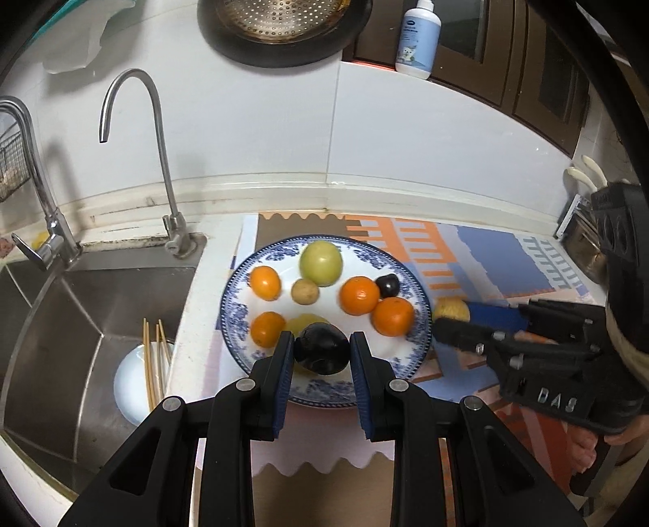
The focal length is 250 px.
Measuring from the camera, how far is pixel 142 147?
0.28m

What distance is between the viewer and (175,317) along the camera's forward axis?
1.199ft

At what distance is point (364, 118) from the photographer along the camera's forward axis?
12.26 inches

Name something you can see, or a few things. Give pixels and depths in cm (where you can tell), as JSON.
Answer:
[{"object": "blue-patterned plate", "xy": [239, 312], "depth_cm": 22.9}, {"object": "dark round fruit", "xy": [321, 354], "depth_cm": 11.4}, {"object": "bottle", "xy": [417, 39]}, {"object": "strainer pan", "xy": [279, 28]}, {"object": "tan rough-skinned fruit", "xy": [451, 309], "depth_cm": 14.5}, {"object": "steel sink", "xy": [94, 307]}]

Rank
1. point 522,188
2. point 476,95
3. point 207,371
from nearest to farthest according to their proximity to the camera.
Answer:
point 207,371
point 476,95
point 522,188

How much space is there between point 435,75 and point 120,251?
2.047ft

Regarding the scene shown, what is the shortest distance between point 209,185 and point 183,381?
0.972 ft

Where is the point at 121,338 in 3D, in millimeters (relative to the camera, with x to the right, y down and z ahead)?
(-430, 135, 393)

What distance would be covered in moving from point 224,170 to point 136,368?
34.7cm

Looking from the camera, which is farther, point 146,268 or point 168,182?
point 146,268

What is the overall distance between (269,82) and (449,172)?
33.8cm

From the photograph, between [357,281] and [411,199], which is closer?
[357,281]

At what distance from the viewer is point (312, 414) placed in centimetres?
17.6

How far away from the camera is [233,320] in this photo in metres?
0.22

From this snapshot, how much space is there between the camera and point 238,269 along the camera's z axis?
267 millimetres

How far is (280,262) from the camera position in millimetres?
289

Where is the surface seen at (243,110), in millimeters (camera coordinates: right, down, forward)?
(-110, -232, 282)

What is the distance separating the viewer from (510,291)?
1.000ft
